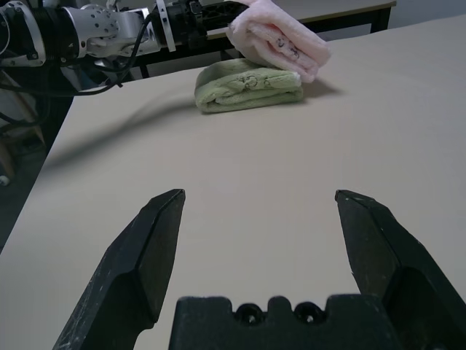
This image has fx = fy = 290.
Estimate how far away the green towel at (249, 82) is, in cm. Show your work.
Physical size ≈ 16.5 cm
Edges: (195, 89), (298, 77)
Size in the image = sqrt((298 - 195)^2 + (89 - 77)^2) = 104 px
Depth = focal length * physical size / size in the image = 290 * 16.5 / 104 = 46.0 cm
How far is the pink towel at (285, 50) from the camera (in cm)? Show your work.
Physical size ≈ 15.0 cm
Edges: (240, 15), (316, 73)
Size in the image = sqrt((316 - 240)^2 + (73 - 15)^2) = 96 px
Depth = focal length * physical size / size in the image = 290 * 15.0 / 96 = 45.3 cm
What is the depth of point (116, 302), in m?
0.07
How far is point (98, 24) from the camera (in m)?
0.38
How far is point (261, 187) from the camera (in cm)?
30.8
